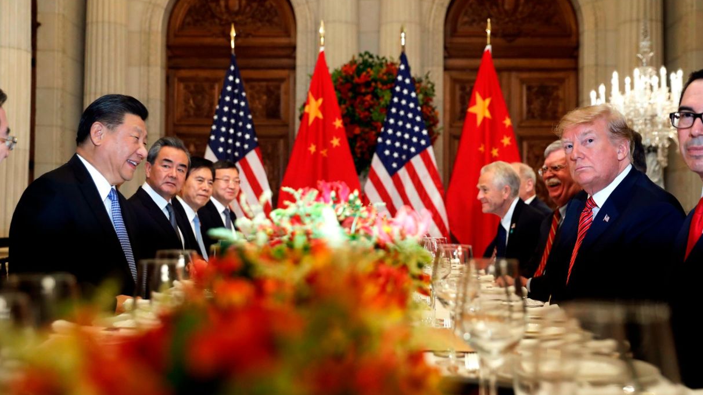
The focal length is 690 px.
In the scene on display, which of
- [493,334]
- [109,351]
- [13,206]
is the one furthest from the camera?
[13,206]

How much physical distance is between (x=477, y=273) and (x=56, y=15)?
26.2 feet

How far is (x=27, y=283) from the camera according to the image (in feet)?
3.42

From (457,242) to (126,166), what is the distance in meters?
4.35

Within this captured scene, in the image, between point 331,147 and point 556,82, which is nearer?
point 331,147

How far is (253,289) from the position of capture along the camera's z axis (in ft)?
2.74

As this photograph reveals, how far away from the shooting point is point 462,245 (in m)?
2.23

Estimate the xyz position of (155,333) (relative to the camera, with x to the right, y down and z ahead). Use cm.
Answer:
(-17, 12, 61)

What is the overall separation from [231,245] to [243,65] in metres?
7.11

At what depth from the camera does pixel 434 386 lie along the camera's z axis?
2.42 ft

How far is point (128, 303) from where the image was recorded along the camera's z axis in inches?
81.0

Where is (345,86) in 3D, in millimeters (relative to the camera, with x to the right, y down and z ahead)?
(-59, -1198, 7464)

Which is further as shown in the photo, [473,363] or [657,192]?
[657,192]

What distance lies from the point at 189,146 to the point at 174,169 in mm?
4252

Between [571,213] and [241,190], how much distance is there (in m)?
4.30

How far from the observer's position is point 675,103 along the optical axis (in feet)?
22.6

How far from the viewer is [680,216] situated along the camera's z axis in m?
2.84

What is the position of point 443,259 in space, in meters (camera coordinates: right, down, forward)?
(0.30, 0.20, 2.26)

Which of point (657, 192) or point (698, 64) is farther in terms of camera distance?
point (698, 64)

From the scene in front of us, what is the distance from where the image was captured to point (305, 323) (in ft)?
2.01

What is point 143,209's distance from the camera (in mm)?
4369

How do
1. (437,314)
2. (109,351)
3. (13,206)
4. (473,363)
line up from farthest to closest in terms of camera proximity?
(13,206), (437,314), (473,363), (109,351)

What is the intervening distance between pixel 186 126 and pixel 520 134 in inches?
166
